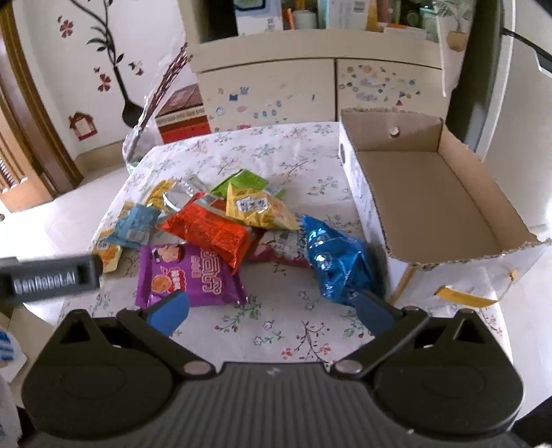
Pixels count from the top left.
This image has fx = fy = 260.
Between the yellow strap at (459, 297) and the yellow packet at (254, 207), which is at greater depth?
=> the yellow packet
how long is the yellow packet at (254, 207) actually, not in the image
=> 3.2 inches
